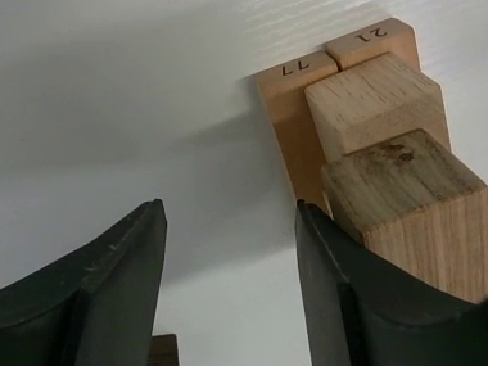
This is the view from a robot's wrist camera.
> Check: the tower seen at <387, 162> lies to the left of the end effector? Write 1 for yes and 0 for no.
0
